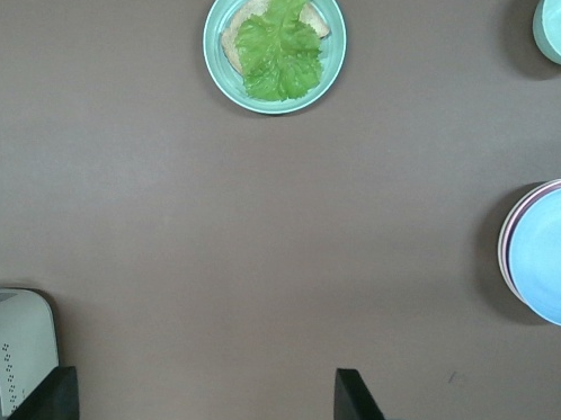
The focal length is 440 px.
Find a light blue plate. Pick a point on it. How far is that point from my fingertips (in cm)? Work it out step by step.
Where the fingertips would meet: at (205, 395), depth ~ 16.4 cm
Light blue plate: at (549, 258), depth ~ 62.2 cm
Forward = object depth - fingertip depth = 62.2 - 16.4 = 45.8 cm
Right of the fingertips ~ 46.5 cm
Down from the fingertips ~ -2.1 cm
Total distance = sqrt(forward**2 + right**2 + down**2) = sqrt(45.8**2 + 46.5**2 + (-2.1)**2) = 65.3 cm
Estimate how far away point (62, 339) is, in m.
0.67
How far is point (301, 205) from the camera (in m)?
0.64
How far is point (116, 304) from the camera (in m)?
0.67
